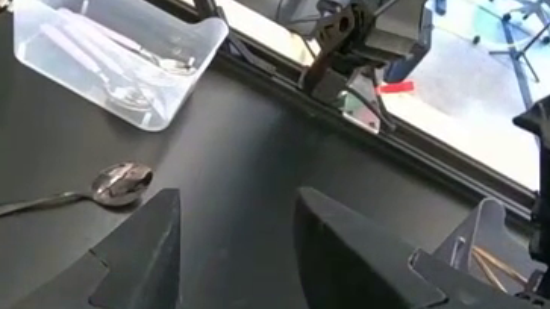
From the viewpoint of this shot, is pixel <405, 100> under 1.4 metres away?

Yes

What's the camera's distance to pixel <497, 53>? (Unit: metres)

Approximately 3.819 metres

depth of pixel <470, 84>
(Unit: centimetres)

Approximately 320.9 centimetres

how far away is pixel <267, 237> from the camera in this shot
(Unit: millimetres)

Approximately 462 millimetres

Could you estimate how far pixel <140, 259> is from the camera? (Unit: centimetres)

Approximately 7.0 centimetres

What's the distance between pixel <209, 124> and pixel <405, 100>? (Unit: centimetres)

Approximately 32.3 centimetres

